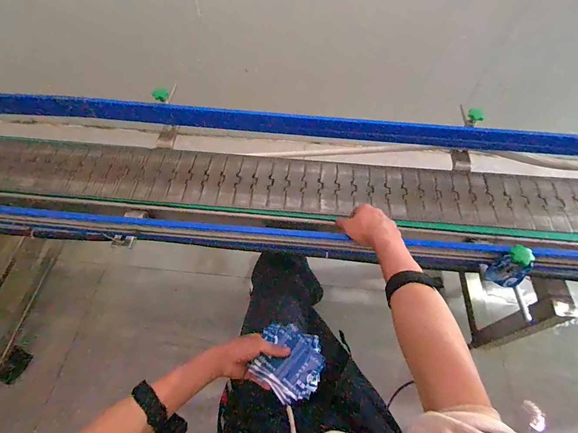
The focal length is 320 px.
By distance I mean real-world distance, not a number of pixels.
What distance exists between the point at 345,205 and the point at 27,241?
1435mm

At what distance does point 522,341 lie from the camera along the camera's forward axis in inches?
51.74

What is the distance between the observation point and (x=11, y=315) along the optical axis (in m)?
1.294

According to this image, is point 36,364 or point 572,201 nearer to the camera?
point 572,201

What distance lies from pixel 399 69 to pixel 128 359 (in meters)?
1.774

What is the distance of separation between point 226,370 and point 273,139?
1.489 m

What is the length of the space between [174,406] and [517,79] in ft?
5.558

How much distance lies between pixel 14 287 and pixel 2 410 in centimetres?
46.0

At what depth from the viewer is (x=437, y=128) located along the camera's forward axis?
79.5 centimetres

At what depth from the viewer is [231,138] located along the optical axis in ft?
6.207

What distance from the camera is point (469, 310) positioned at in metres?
1.216

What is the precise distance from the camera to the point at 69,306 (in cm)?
137.1

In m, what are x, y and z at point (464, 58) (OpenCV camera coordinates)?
(0.767, -0.692, 1.379)

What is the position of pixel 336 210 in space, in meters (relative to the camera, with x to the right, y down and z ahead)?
(0.106, -0.013, 0.703)

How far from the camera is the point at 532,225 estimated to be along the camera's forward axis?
2.274 ft

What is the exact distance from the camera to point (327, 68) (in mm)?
1504

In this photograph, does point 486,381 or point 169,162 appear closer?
point 169,162

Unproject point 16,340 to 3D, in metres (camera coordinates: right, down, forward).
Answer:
(-1.102, 0.503, 1.276)

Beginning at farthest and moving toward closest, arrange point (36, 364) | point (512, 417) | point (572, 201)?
point (36, 364) → point (512, 417) → point (572, 201)

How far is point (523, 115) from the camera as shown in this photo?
138.5 cm

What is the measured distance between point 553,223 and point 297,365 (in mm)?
639

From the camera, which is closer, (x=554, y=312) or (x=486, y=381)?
(x=554, y=312)

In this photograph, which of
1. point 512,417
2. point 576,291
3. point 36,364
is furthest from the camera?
point 576,291
